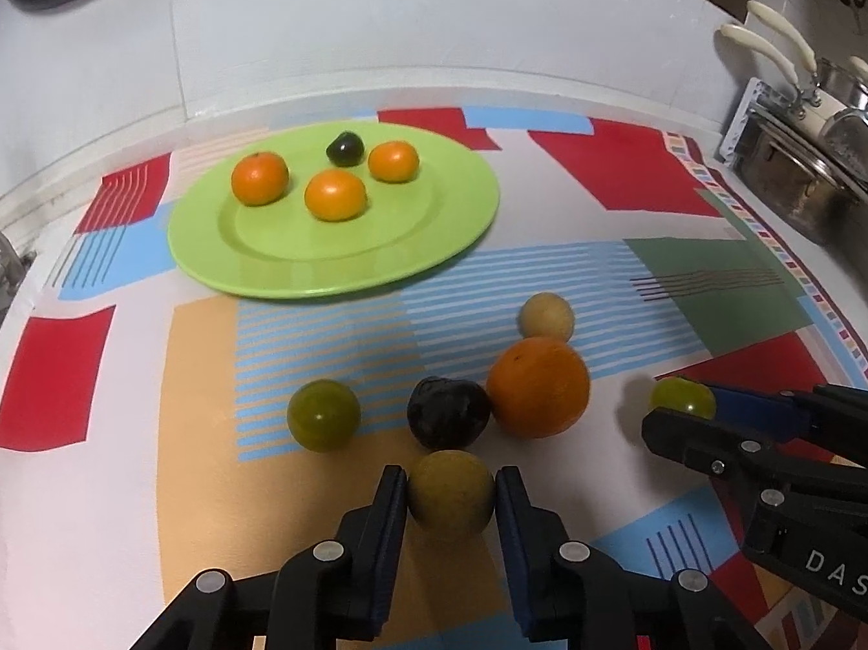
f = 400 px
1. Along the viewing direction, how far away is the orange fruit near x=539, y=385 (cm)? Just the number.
13.7
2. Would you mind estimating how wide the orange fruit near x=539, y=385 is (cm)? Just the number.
3.8
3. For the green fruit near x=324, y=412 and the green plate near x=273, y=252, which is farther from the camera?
green plate
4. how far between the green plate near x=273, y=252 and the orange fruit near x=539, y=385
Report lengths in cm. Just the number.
16.6
